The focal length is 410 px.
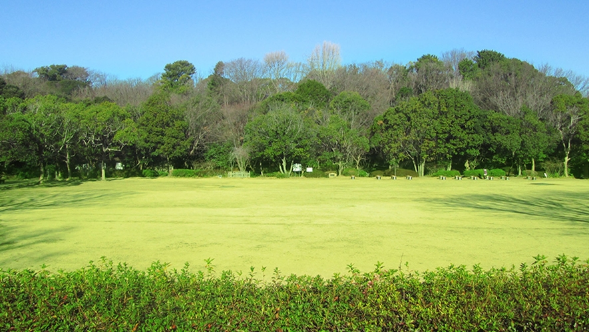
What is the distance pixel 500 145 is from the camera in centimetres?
4091

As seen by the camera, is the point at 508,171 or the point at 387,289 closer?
the point at 387,289

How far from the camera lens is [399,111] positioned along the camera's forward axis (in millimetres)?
43406

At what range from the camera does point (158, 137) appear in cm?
4516

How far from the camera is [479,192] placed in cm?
2378

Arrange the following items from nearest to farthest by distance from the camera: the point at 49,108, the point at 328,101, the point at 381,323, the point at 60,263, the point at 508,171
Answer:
the point at 381,323 → the point at 60,263 → the point at 49,108 → the point at 508,171 → the point at 328,101

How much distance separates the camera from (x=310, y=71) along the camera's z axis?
2633 inches

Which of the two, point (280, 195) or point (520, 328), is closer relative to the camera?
point (520, 328)

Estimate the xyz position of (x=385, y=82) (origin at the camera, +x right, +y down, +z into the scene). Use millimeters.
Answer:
(14456, -13242, 65625)

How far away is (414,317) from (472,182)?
3285cm

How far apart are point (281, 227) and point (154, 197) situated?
12.1 metres

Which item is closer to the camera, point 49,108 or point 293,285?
point 293,285

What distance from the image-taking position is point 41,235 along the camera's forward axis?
11.3m

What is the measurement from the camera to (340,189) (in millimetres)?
26734

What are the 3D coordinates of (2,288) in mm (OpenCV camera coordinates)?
(-2952, 1237, 4191)

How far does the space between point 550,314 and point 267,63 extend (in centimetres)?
6867

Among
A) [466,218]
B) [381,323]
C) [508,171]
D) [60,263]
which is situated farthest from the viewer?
[508,171]

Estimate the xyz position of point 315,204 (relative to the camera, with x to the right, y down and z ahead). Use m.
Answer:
(0.92, 1.65, 17.86)

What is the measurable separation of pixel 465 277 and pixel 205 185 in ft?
97.2

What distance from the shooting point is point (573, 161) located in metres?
41.1

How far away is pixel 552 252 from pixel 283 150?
3429cm

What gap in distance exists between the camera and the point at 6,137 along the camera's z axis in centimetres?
3038

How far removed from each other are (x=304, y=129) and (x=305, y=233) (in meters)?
32.1
